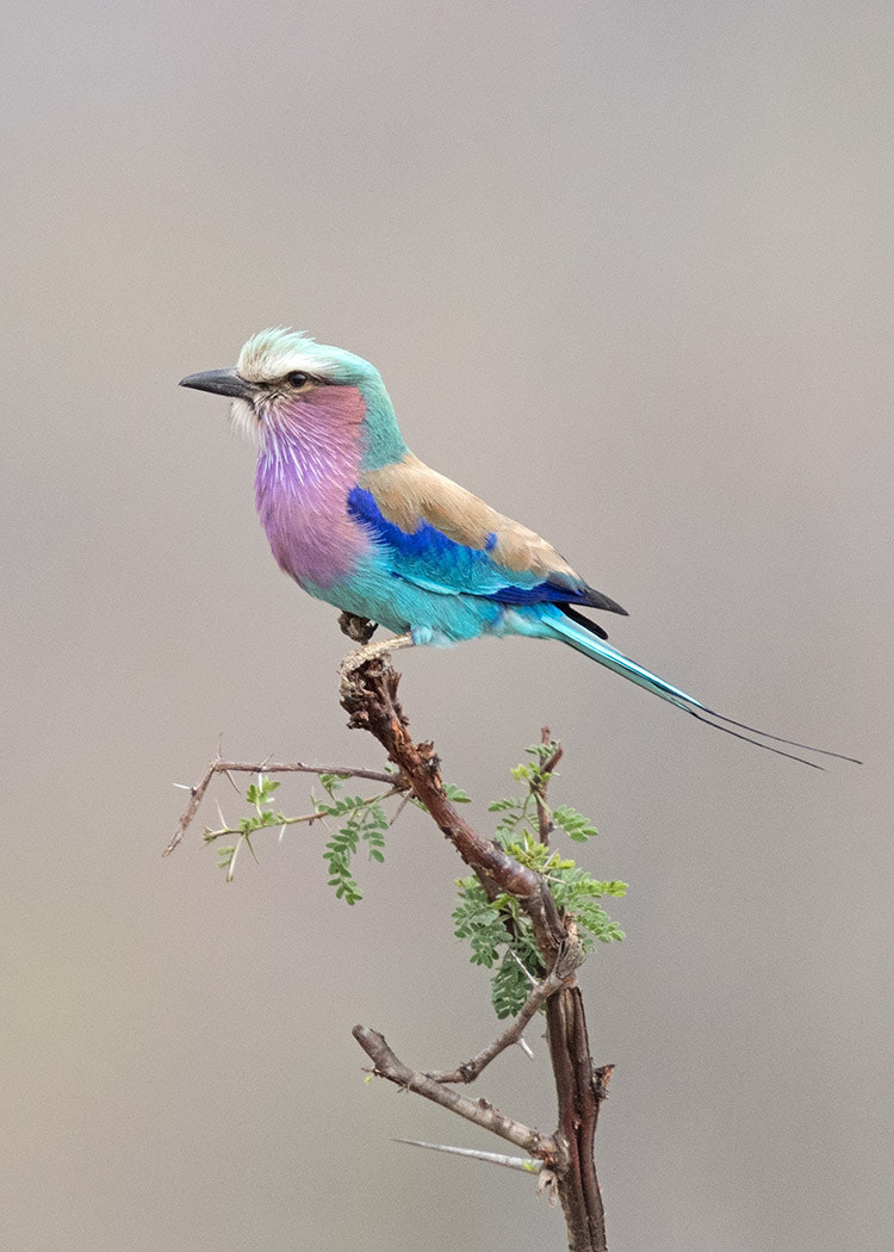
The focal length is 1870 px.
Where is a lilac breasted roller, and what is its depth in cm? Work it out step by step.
Position in the image: (401, 519)
Edge pixels: (200, 373), (851, 758)
Apparent size = √((851 − 200)² + (758 − 373)²) = 756 px
Actual size ≈ 35.7 cm
Depth = focal length × actual size ÷ apparent size = 1870 × 35.7 ÷ 756 = 88.3 cm
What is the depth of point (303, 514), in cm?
87.2
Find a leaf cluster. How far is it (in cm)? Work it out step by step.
Position in the image: (562, 874)
Edge pixels: (503, 1017), (556, 747)
Apparent size = √((556 − 503)² + (1017 − 747)²) = 275 px
Actual size ≈ 12.1 cm
Depth = focal length × actual size ÷ apparent size = 1870 × 12.1 ÷ 275 = 82.3 cm
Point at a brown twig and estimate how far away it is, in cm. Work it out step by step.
Position in the image: (267, 769)
Edge pixels: (190, 799), (395, 774)
Apparent size = √((395 − 190)² + (799 − 774)²) = 207 px
Actual size ≈ 8.8 cm
Depth = focal length × actual size ÷ apparent size = 1870 × 8.8 ÷ 207 = 79.5 cm
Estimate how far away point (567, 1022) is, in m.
0.798
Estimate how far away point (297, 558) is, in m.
0.876
